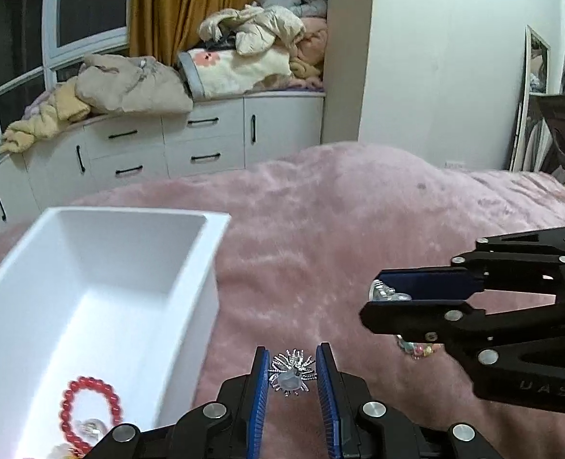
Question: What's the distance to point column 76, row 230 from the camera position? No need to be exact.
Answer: 0.23 m.

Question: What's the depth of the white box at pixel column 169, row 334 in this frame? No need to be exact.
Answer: 0.13 m.

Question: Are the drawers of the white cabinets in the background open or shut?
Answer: Shut

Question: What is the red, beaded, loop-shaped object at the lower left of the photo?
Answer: It appears to be a red beaded bracelet.

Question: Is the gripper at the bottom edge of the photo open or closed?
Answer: The gripper is partly open, with a gap between its two fingers.

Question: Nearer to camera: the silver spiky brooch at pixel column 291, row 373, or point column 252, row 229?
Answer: The silver spiky brooch at pixel column 291, row 373.

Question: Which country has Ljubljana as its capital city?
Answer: Slovenia

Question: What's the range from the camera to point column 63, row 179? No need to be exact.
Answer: 1.10 m.

